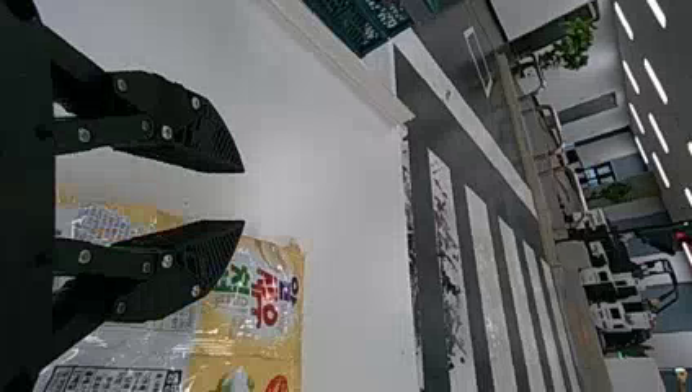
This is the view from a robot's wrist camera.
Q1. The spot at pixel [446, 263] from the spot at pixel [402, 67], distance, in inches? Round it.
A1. Looks like 65 in.

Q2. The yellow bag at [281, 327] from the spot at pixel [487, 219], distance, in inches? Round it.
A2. Looks like 144 in.

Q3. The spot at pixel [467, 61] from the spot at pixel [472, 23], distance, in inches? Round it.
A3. Looks like 73 in.

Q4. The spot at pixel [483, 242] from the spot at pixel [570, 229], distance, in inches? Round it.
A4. Looks like 142 in.

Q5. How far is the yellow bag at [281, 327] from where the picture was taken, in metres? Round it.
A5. Looks like 0.27 m.

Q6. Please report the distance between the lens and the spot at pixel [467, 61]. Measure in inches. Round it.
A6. The depth is 205 in.

